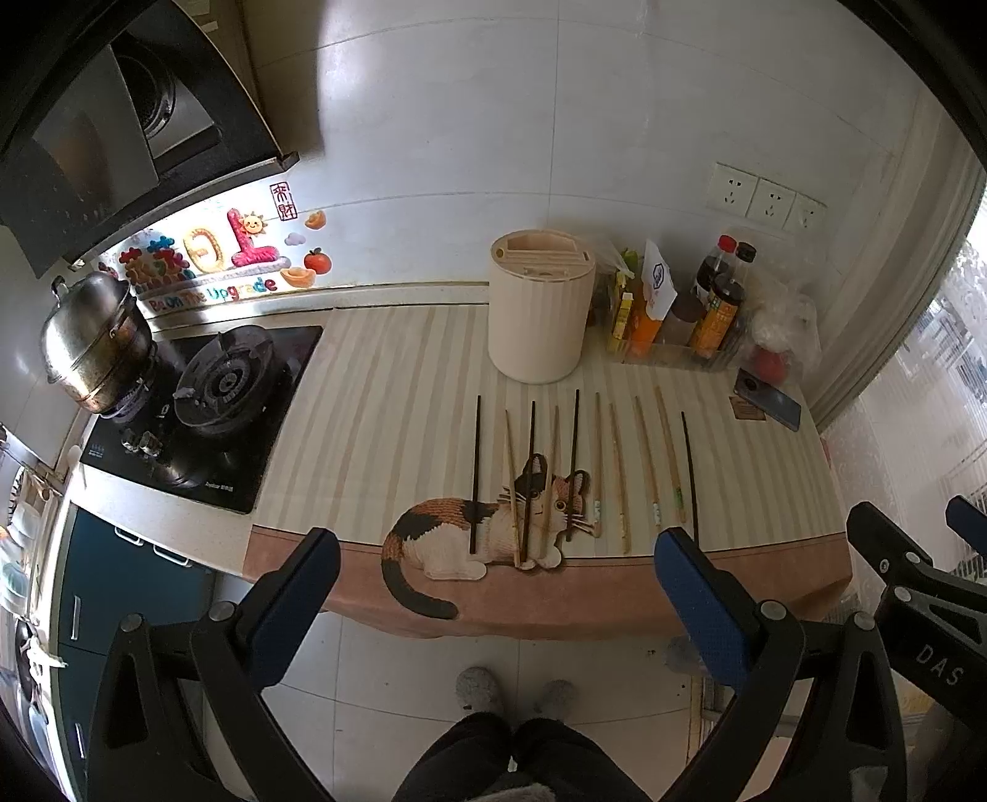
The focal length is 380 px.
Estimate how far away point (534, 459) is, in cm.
47.3
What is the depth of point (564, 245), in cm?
44.4
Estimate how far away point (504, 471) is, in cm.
46.5
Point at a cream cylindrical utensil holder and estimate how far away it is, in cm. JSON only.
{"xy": [543, 274], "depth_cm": 40.4}
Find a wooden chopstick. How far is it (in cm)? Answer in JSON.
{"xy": [666, 424], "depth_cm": 50.3}
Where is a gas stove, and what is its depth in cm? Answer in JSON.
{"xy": [197, 427], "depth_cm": 45.1}
